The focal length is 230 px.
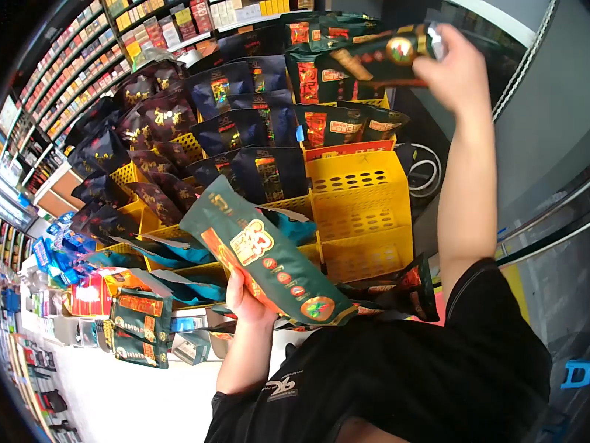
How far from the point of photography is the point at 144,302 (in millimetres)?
534

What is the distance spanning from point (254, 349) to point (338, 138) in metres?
0.476

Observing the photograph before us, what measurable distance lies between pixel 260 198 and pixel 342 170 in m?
0.245

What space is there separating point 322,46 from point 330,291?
0.521 metres

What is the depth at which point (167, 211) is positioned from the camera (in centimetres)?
51.3

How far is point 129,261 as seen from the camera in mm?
549

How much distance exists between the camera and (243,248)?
23.6 cm

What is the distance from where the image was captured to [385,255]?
65.7 centimetres

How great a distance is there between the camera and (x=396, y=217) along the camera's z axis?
2.063 ft

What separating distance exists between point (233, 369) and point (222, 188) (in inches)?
12.53

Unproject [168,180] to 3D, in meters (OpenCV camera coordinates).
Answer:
(-0.310, -0.100, 0.483)

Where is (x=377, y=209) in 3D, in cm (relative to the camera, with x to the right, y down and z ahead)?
(24.7, -3.6, 64.7)

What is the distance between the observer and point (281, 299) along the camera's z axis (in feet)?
0.865

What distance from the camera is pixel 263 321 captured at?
0.319 meters

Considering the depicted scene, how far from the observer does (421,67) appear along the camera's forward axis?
175mm

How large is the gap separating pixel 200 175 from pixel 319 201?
0.983 ft

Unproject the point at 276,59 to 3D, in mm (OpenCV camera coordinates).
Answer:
(-52, -359, 407)
